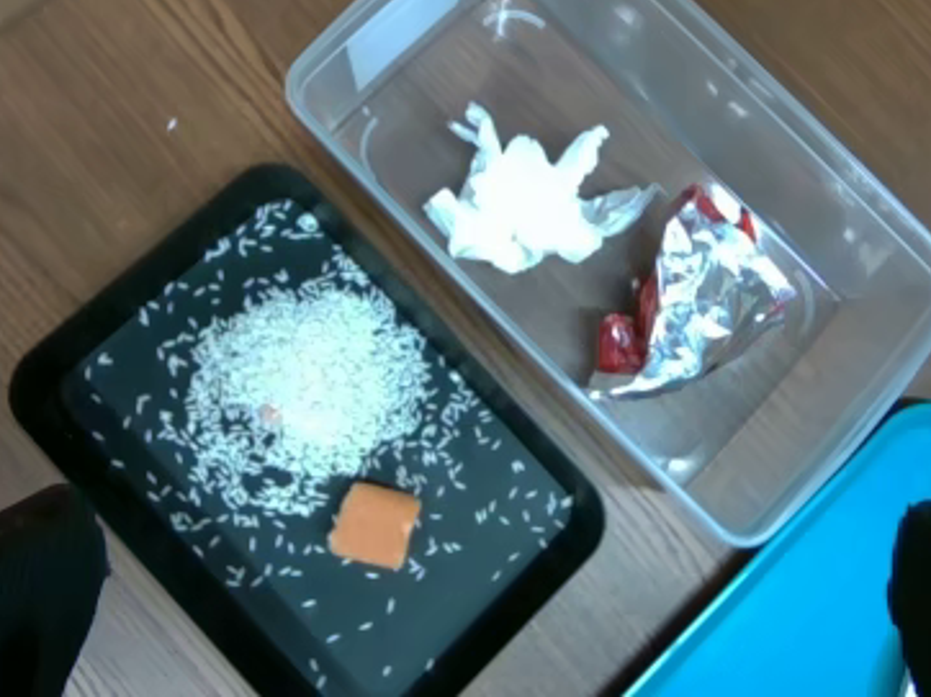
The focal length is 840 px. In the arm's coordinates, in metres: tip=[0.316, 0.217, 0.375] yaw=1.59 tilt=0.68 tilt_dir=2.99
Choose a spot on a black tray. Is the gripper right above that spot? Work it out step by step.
Black tray: at (441, 615)
Spot straight below the gripper: (402, 436)
Gap right in the image ≈ 0.023 m
Gap up in the image ≈ -0.094 m
Image right, in the arm's axes = (cos(yaw), sin(yaw)) = (cos(1.59), sin(1.59)) = (-0.019, 1.000)
Image up, in the arm's axes = (-sin(yaw), cos(yaw)) = (-1.000, -0.019)
Move = gap right × image right + gap up × image up = 0.023 × (-0.019, 1.000) + (-0.094) × (-1.000, -0.019) = (0.094, 0.025) m
Goal = tip + move = (0.316, 0.217) + (0.094, 0.025) = (0.410, 0.242) m
Distance to move = √(0.094² + 0.025²) = 0.097 m
Lined up (within 0.02 m)? 0.097 ≥ 0.02, so no
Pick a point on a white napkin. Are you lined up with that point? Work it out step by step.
White napkin: at (515, 222)
Spot straight below the gripper: (402, 436)
Gap right in the image ≈ 0.057 m
Gap up in the image ≈ 0.115 m
Image right, in the arm's axes = (cos(yaw), sin(yaw)) = (cos(1.59), sin(1.59)) = (-0.019, 1.000)
Image up, in the arm's axes = (-sin(yaw), cos(yaw)) = (-1.000, -0.019)
Move = gap right × image right + gap up × image up = 0.057 × (-0.019, 1.000) + 0.115 × (-1.000, -0.019) = (-0.116, 0.055) m
Goal = tip + move = (0.316, 0.217) + (-0.116, 0.055) = (0.200, 0.272) m
Distance to move = √((-0.116)² + 0.055²) = 0.128 m
Lined up (within 0.02 m)? 0.128 ≥ 0.02, so no
